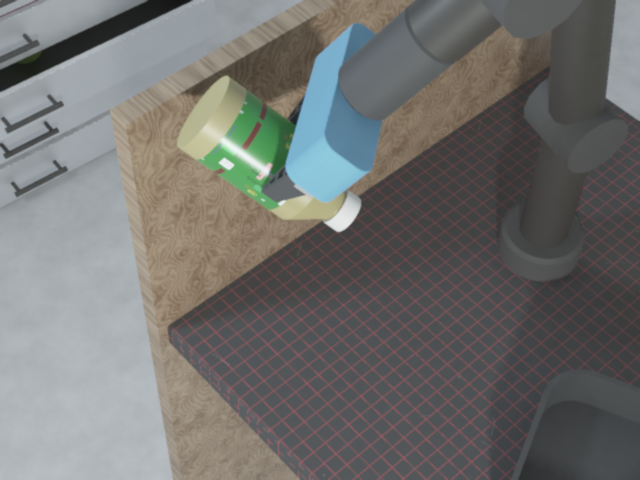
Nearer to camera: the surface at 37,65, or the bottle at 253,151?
the bottle at 253,151
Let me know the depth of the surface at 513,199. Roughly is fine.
roughly 1164 millimeters
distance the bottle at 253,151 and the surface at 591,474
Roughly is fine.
roughly 426 millimeters
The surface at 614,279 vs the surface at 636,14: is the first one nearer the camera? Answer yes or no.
yes
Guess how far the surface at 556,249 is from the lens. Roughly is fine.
roughly 1081 millimeters
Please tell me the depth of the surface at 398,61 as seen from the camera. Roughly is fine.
roughly 712 millimeters
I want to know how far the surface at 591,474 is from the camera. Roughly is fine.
roughly 971 millimeters
